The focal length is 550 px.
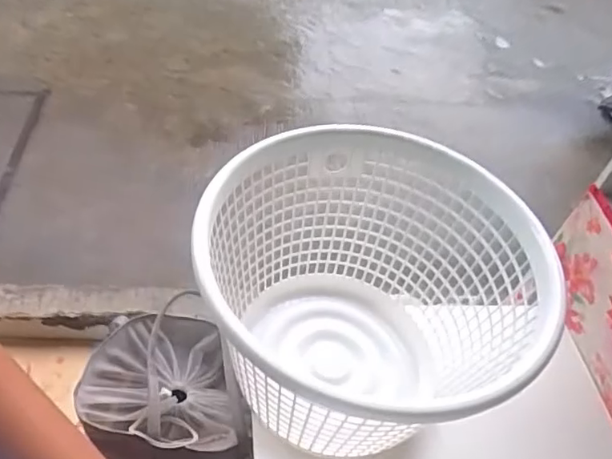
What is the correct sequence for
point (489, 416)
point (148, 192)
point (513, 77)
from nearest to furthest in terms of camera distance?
point (489, 416) → point (148, 192) → point (513, 77)

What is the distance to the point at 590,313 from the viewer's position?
1022 millimetres

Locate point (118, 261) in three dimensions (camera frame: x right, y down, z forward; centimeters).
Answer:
(-60.4, 10.3, 172.5)

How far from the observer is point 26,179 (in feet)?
5.888

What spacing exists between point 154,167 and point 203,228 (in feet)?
4.137

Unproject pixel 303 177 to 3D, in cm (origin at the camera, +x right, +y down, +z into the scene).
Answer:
(-0.7, -8.2, 88.4)

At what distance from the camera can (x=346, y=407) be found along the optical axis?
1.834 feet

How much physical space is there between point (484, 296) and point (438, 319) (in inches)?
3.97

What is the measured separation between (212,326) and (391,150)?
0.459 m

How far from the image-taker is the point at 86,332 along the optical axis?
1391mm

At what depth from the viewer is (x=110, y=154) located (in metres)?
1.861

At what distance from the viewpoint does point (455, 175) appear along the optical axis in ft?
2.808

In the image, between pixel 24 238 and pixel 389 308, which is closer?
pixel 389 308

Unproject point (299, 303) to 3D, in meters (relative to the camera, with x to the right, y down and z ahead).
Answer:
(-0.015, 0.136, 1.021)

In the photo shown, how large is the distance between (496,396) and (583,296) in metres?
0.549

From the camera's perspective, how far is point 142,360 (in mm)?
963

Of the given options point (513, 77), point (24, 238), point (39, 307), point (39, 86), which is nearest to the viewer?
point (39, 307)

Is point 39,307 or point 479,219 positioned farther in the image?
point 39,307

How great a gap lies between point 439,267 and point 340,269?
18.5 cm

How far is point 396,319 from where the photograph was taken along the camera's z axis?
0.995 metres

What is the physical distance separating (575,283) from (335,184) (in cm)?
49.5

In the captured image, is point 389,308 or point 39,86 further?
point 39,86

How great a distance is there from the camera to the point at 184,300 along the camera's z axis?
1.022 m
